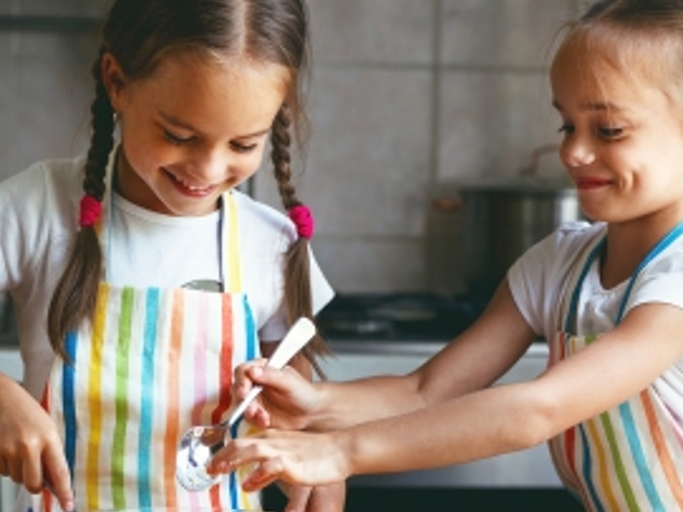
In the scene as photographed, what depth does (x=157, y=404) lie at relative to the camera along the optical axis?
1645mm

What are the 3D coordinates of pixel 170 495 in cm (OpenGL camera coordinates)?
(-16, -22, -165)

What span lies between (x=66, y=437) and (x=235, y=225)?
0.26 metres

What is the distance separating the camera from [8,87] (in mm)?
2985

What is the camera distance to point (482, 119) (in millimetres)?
3065

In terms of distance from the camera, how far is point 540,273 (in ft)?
5.87

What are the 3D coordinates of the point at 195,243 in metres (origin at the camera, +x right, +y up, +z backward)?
(-0.14, 0.01, -1.71)

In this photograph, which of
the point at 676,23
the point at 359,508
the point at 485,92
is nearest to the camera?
the point at 676,23

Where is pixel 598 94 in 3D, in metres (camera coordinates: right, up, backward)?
(0.23, 0.14, -1.60)

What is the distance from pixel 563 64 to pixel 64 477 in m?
0.61

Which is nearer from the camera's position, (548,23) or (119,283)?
(119,283)

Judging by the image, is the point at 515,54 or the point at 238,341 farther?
the point at 515,54

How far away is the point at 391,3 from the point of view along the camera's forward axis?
3.05 meters

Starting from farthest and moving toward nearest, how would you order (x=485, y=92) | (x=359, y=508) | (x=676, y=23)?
1. (x=485, y=92)
2. (x=359, y=508)
3. (x=676, y=23)

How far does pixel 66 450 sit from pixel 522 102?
1595mm

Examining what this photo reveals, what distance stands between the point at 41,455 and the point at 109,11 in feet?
1.55

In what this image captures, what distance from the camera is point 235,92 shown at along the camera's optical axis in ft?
5.00

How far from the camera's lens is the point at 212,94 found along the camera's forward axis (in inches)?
59.8

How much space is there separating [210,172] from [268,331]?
266 mm

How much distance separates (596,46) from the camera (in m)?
1.62

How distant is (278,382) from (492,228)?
4.59 ft

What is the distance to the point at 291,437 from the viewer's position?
4.42 ft

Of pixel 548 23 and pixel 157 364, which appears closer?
pixel 157 364
